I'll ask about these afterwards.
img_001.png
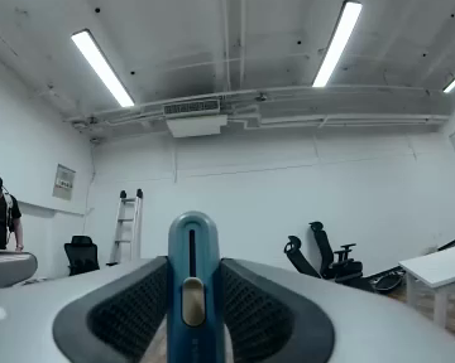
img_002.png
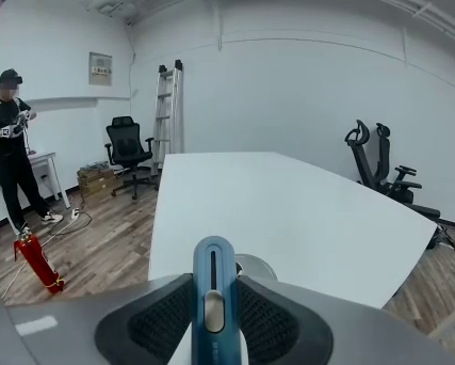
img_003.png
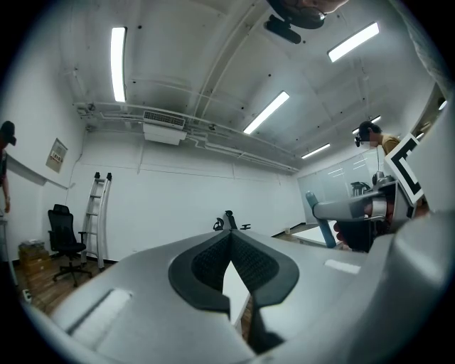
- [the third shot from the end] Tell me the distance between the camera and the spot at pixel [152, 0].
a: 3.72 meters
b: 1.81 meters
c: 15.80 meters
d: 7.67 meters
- a
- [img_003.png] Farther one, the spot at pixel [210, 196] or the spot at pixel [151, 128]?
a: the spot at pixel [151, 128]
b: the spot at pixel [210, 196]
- b
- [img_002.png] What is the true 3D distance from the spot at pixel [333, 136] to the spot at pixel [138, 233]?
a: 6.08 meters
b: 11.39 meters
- a
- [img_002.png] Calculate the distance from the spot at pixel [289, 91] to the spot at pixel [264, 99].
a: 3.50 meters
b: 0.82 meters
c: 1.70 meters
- b
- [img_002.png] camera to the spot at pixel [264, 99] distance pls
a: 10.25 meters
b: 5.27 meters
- b
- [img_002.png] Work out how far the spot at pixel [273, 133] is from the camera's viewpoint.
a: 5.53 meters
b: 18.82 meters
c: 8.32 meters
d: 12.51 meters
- a
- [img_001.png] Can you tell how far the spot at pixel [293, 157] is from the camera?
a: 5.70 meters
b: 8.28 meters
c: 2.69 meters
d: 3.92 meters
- b
